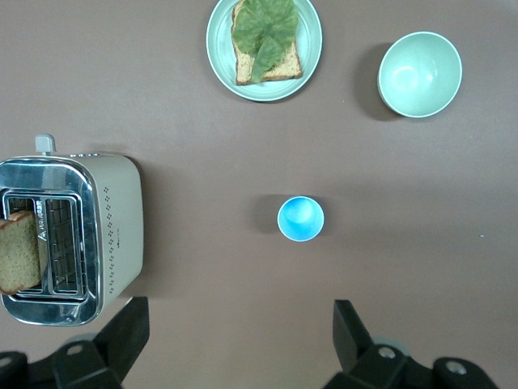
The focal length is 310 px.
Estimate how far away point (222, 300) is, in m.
0.642
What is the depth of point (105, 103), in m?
0.580
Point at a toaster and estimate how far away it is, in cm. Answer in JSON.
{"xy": [83, 198], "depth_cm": 43.0}
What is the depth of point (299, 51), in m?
0.549
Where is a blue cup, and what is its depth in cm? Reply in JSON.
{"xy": [301, 215], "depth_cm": 59.7}
